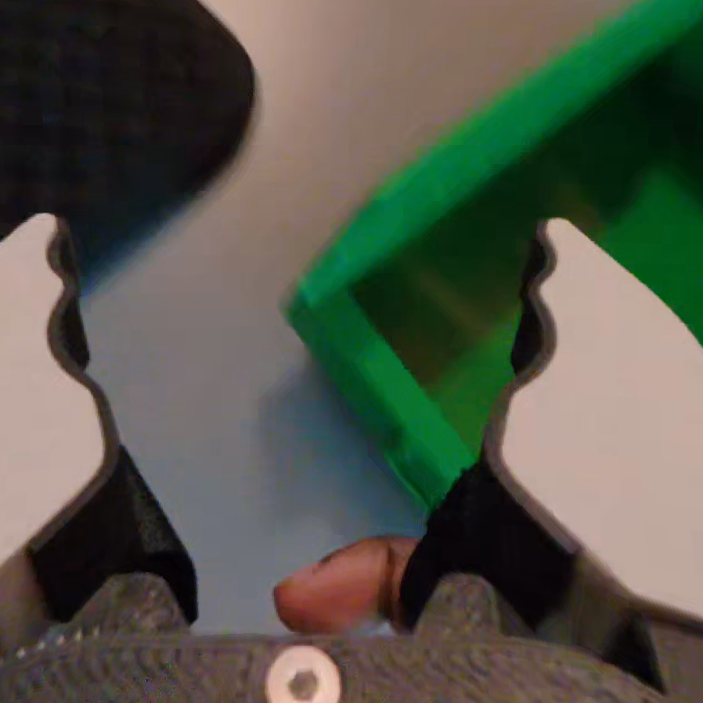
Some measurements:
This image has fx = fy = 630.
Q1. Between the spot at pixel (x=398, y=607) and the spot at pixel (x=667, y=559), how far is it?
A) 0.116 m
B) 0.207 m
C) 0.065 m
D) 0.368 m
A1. C

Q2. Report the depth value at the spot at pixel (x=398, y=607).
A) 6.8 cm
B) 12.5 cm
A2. B

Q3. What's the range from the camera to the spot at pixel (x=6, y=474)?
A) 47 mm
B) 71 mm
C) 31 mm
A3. B

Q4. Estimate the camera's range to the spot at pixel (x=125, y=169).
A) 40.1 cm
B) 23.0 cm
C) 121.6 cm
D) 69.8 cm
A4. B

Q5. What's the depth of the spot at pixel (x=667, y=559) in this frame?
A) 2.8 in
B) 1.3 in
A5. A

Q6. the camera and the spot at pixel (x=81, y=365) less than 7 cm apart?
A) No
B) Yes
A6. A

